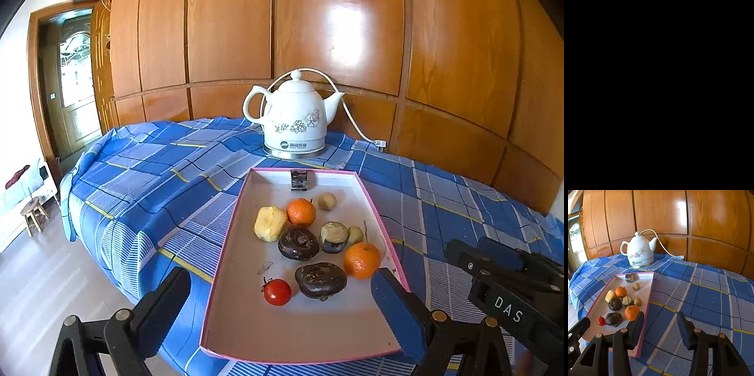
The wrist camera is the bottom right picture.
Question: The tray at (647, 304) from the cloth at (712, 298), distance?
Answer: 217 mm.

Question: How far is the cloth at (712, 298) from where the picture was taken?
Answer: 261 mm.

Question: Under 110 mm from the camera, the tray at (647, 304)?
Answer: No.

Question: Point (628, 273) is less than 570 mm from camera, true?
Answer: Yes.

